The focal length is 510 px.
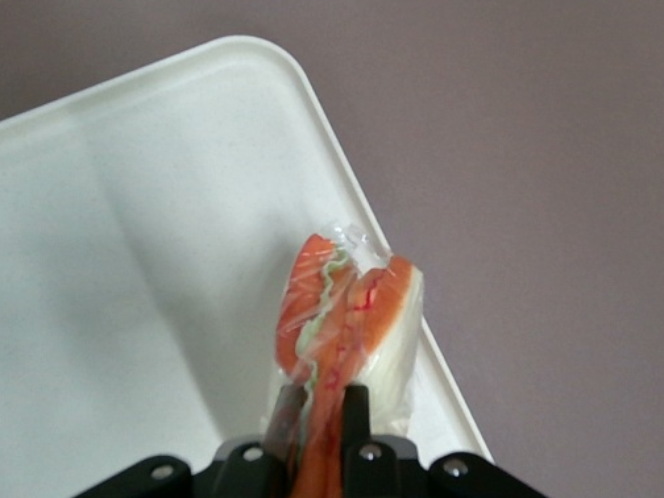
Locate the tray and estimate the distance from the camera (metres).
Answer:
(90, 314), 0.249 metres

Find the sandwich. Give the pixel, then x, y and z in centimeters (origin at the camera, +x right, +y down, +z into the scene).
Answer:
(347, 314), at (0.5, 2.3, 17.7)

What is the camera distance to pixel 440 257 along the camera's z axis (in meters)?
0.28

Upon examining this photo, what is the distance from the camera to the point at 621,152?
0.30m

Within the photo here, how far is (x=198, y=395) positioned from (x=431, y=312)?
0.418 feet

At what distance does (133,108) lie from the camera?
0.846ft

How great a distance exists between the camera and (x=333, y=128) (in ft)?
0.90

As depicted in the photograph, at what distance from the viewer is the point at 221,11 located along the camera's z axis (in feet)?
0.88

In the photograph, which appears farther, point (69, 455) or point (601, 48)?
point (601, 48)

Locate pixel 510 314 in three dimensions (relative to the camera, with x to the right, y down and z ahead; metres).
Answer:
(0.101, 0.037, 0.283)

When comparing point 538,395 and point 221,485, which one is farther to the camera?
point 538,395

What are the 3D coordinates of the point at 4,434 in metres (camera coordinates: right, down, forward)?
(-0.149, 0.084, 0.241)

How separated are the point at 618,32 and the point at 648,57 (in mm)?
26

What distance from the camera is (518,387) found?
11.09 inches

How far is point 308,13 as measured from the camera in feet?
0.91

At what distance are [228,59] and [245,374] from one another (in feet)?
0.53

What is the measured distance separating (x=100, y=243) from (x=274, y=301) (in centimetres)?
8.9

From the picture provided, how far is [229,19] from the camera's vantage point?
0.27m
